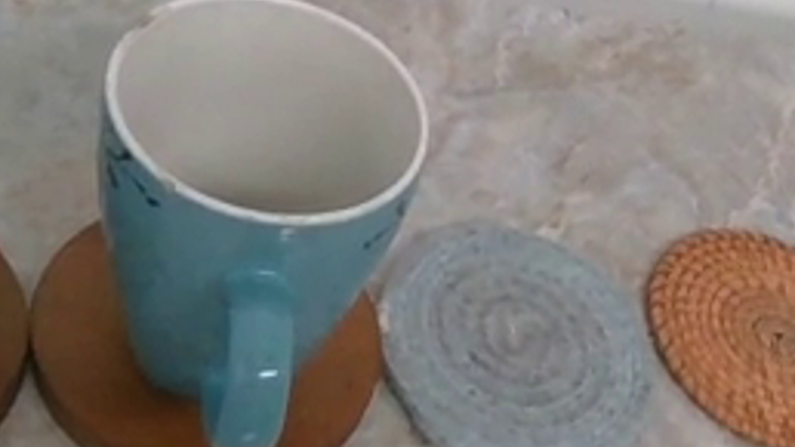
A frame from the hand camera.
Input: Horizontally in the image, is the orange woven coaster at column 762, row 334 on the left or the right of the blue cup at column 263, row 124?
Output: Right.
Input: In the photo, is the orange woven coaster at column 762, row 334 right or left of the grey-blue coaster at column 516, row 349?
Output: Right.
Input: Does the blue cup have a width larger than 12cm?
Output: Nope.
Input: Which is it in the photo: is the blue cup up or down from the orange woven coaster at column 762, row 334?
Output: Up.
